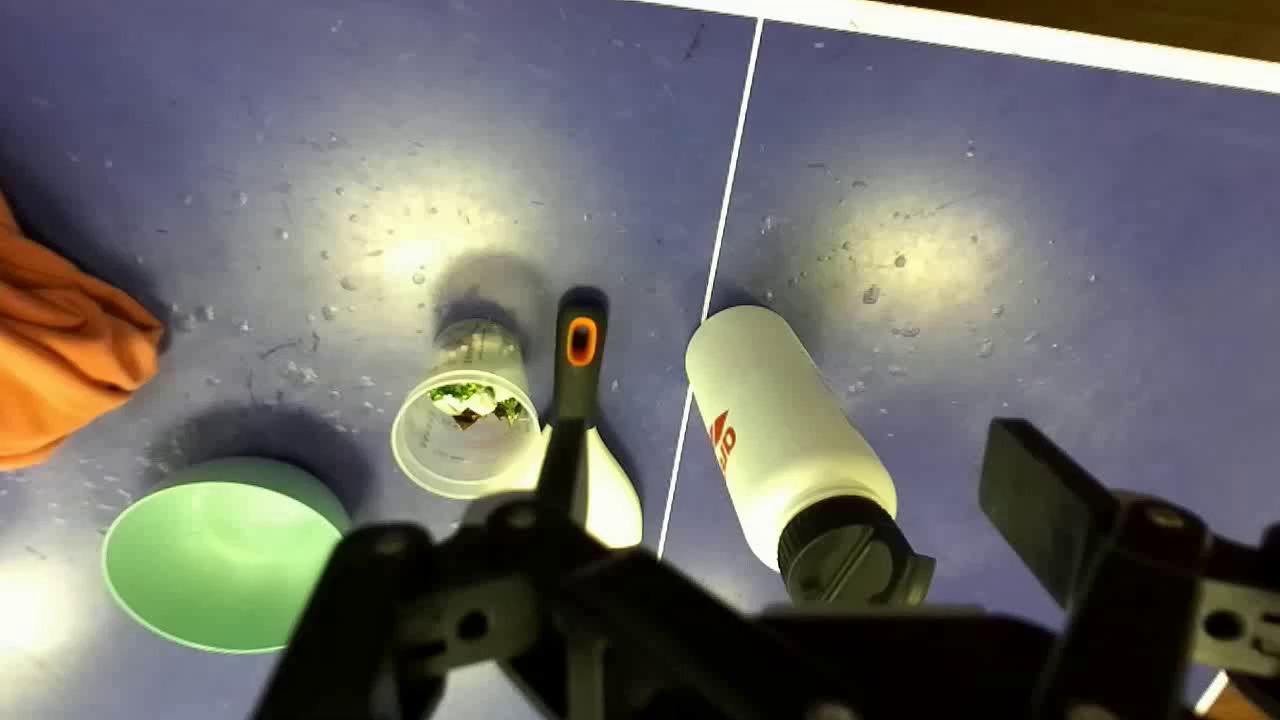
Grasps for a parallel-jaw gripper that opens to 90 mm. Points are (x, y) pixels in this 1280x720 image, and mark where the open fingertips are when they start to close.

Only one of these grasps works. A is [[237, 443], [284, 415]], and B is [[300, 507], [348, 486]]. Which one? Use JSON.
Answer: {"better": "B", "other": "finger_hits_object"}

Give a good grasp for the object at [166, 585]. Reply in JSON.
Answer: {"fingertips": [[107, 472], [229, 519]]}

